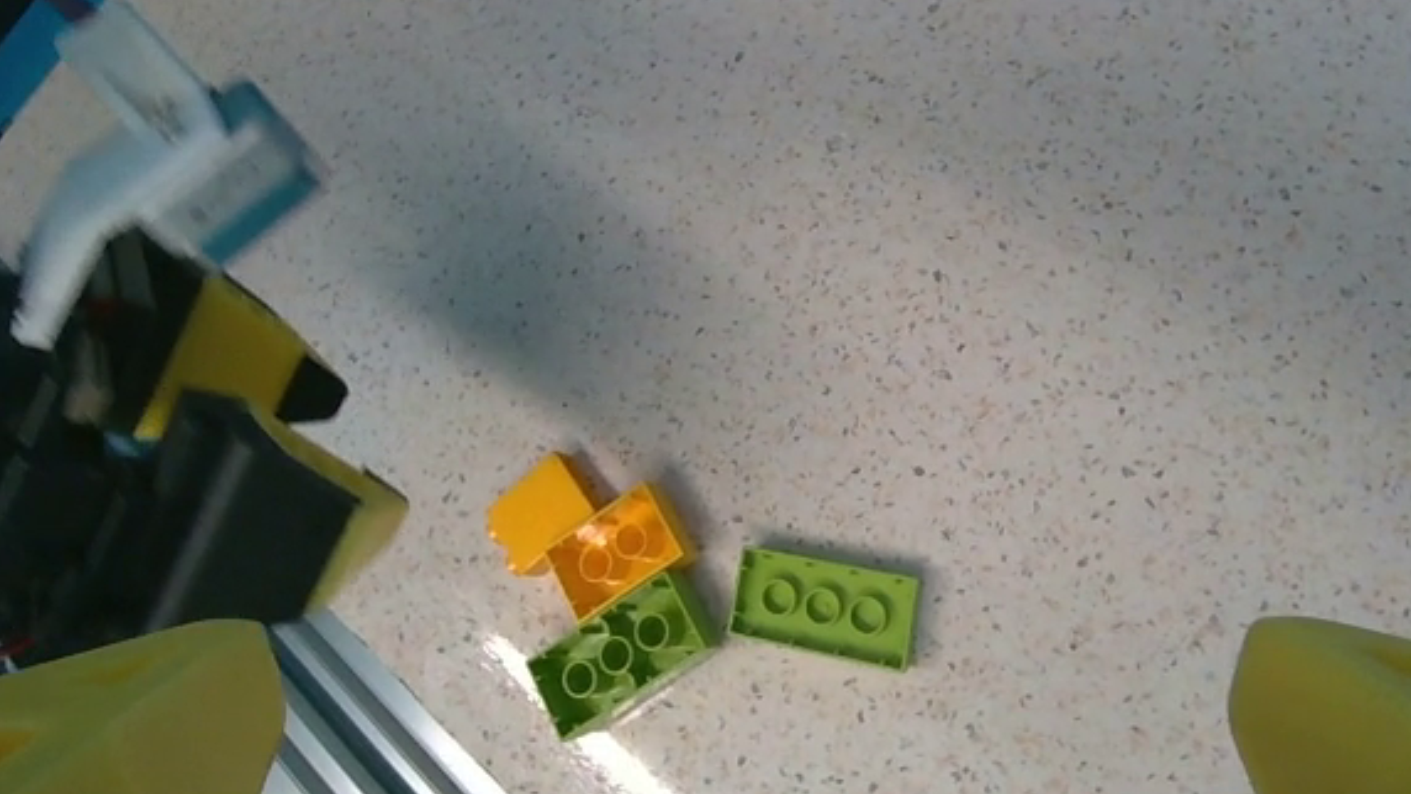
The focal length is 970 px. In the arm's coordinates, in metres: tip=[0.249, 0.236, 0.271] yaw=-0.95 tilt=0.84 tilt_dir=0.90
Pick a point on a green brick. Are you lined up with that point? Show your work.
Green brick: pixel (815, 605)
Going straight down, the gripper lands at: (975, 650)
Offset right in the image ≈ -0.054 m
Offset up in the image ≈ 0.016 m
Image right, in the arm's axes = (cos(yaw), sin(yaw)) = (cos(-0.95), sin(-0.95)) = (0.582, -0.813)
Image up, in the arm's axes = (-sin(yaw), cos(yaw)) = (0.813, 0.582)
Move = offset right × image right + offset up × image up = -0.054 × (0.582, -0.813) + 0.016 × (0.813, 0.582) = (-0.018, 0.053) m
New position = tip + move = (0.249, 0.236) + (-0.018, 0.053) = (0.231, 0.289) m
Length of the move = √((-0.018)² + 0.053²) = 0.056 m
Lined up (within 0.02 m)? 0.056 ≥ 0.02, so no
